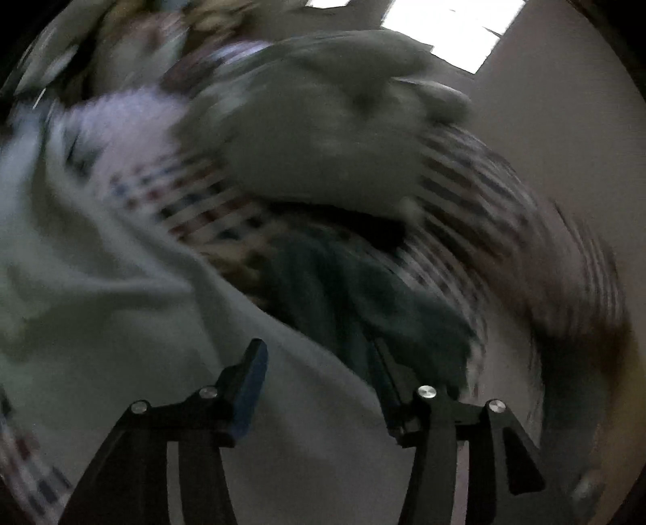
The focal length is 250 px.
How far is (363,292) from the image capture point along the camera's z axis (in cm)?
20.6

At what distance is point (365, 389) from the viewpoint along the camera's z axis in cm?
18.0

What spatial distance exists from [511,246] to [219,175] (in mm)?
627

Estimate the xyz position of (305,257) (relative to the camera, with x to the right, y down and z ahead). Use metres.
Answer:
(-0.012, -0.019, 0.210)

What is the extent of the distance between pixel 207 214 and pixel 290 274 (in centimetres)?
21.0

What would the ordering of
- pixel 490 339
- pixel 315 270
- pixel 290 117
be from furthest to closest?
pixel 490 339, pixel 290 117, pixel 315 270

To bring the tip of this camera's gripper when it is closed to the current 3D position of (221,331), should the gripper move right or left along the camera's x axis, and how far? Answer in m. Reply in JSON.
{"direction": "left", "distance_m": 0.071}

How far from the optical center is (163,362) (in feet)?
0.458

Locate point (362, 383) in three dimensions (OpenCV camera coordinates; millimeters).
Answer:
(34, 80, 181)

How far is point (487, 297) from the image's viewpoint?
52.0 cm

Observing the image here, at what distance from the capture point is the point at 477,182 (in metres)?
0.443

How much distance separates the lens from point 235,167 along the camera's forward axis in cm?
32.8

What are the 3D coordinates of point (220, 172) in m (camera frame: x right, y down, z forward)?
(-0.176, -0.193, 0.391)

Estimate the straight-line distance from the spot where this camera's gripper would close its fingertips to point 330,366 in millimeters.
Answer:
58

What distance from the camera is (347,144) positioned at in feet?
0.917

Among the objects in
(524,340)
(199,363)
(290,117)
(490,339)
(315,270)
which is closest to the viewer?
(199,363)

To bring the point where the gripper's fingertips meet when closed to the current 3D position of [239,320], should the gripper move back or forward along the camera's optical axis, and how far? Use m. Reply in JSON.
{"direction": "forward", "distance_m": 0.040}

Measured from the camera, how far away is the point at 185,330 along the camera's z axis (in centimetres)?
15.8

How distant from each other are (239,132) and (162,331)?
1.003 feet

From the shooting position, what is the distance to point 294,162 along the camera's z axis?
0.920ft

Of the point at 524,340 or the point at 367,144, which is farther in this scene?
the point at 524,340

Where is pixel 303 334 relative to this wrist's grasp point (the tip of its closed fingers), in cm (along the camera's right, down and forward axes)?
(-1.3, 0.4, 5.5)

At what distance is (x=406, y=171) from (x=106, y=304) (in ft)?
1.240

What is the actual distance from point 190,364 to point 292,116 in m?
0.294

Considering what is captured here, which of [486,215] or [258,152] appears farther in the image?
[486,215]

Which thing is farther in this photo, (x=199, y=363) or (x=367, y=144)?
(x=367, y=144)

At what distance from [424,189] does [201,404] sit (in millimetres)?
560
